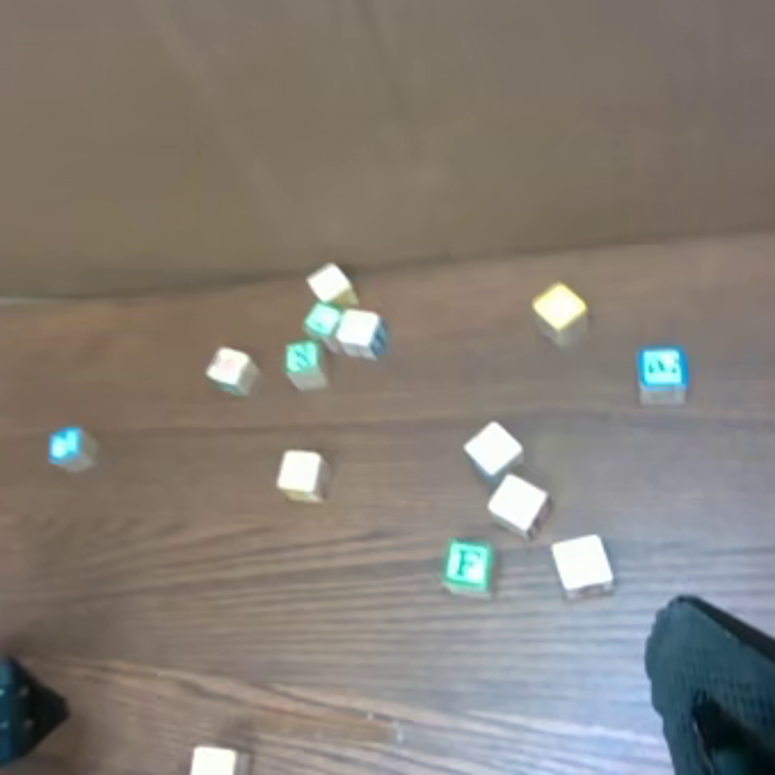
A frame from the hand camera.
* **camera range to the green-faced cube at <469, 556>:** 20 inches.
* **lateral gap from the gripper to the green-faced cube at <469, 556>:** Right: 5 inches.
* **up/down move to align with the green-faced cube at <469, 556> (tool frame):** Down: 10 inches.
